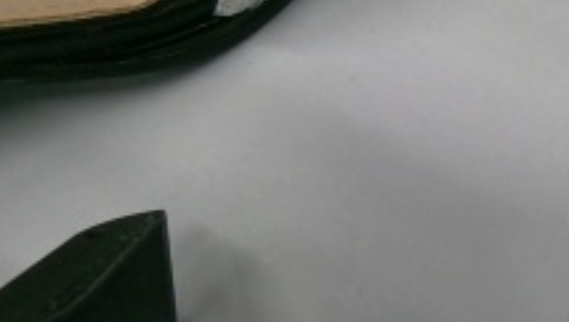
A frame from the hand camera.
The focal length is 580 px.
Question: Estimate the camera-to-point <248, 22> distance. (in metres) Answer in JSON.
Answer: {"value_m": 0.134}

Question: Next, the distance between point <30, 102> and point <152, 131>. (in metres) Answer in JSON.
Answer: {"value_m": 0.029}

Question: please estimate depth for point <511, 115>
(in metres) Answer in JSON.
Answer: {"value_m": 0.116}

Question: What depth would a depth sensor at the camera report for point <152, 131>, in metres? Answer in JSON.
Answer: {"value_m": 0.128}

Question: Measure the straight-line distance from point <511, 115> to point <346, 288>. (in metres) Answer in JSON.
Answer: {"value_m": 0.050}

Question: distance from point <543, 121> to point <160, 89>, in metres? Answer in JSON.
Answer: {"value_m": 0.082}

